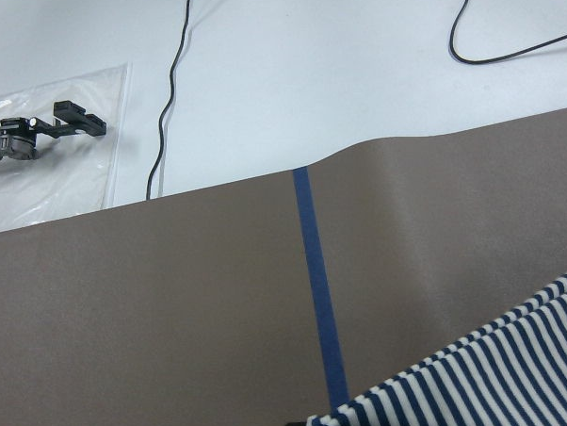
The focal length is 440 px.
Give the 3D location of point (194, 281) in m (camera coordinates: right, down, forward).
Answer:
(-0.055, 0.042, 0.270)

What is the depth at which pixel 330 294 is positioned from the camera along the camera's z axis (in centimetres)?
24.7

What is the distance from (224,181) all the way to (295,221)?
18.0cm

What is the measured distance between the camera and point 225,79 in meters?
0.517

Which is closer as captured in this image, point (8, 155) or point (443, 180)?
point (443, 180)

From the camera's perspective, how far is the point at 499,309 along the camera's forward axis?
0.734ft

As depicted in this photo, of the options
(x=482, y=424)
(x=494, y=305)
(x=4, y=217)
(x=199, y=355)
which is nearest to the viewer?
(x=482, y=424)

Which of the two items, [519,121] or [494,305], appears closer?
[494,305]

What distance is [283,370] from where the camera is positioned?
231 mm

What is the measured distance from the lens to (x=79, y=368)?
0.842 ft

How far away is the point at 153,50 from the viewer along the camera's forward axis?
57.6 cm

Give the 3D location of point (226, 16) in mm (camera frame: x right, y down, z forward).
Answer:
(-76, -260, 581)

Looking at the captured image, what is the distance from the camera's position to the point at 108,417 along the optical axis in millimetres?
239

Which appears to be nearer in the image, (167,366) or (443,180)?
(167,366)

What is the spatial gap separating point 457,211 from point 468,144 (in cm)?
5.0

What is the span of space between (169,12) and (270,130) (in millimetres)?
287

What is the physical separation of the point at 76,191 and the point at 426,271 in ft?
1.267

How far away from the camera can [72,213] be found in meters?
0.460

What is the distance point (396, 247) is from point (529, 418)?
11.1 cm

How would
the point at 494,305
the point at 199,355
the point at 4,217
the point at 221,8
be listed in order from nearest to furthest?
the point at 494,305 → the point at 199,355 → the point at 4,217 → the point at 221,8

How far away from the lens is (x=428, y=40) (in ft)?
1.582

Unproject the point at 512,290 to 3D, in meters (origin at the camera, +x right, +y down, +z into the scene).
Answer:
(0.118, 0.040, 0.227)

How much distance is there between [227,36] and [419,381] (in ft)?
1.669
